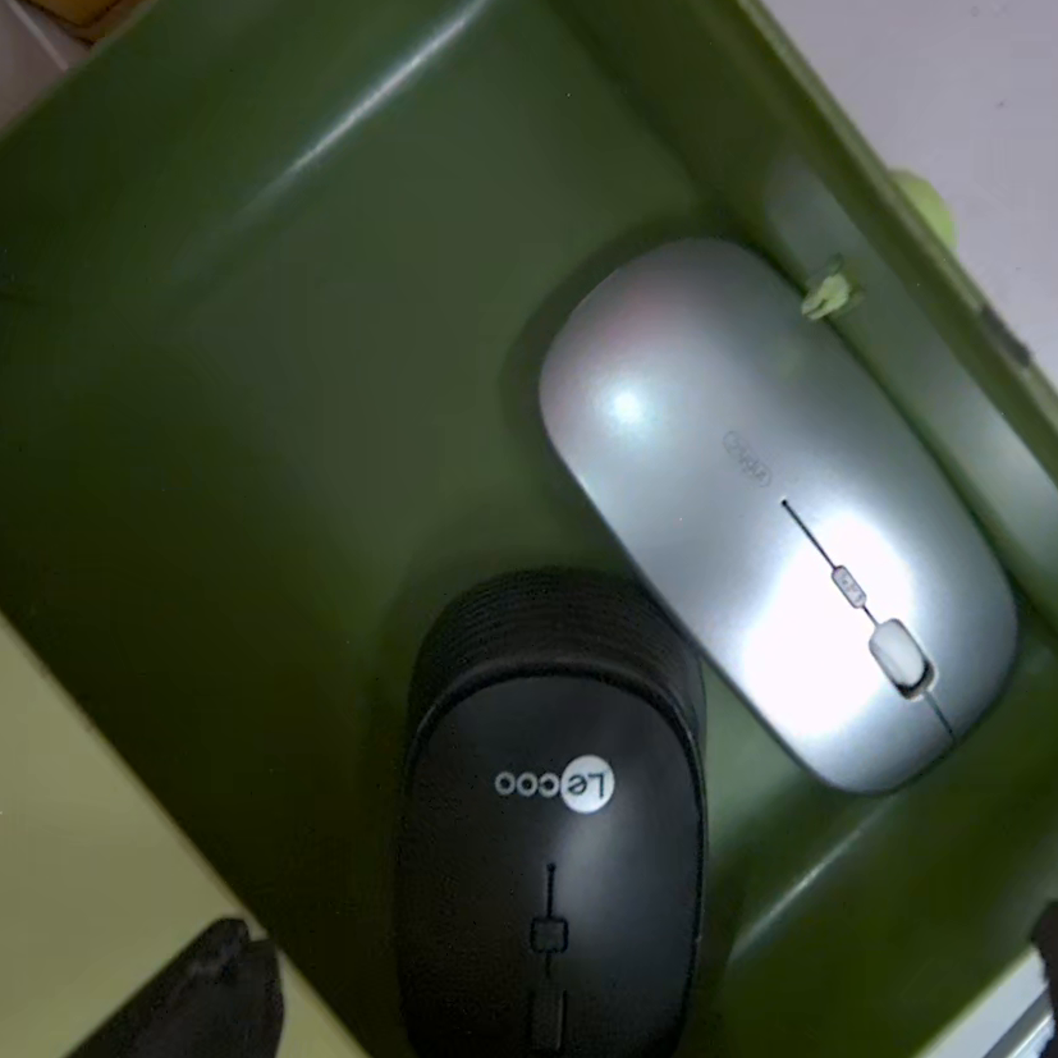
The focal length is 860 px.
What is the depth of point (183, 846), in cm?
10.8
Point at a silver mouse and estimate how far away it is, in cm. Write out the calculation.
Position in the image: (783, 511)
Edges: (601, 282), (961, 735)
Size in the image = √((961 − 601)² + (735 − 282)²) = 579 px
True size ≈ 10.9 cm
Distance from the camera = focal length × true size / size in the image = 860 × 10.9 / 579 = 16.2 cm
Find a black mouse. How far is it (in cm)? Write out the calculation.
Position in the image: (553, 766)
Edges: (400, 830), (704, 846)
Size in the image = √((704 − 400)² + (846 − 830)²) = 304 px
True size ≈ 5.6 cm
Distance from the camera = focal length × true size / size in the image = 860 × 5.6 / 304 = 15.8 cm
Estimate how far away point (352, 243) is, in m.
0.178
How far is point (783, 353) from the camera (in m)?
0.161
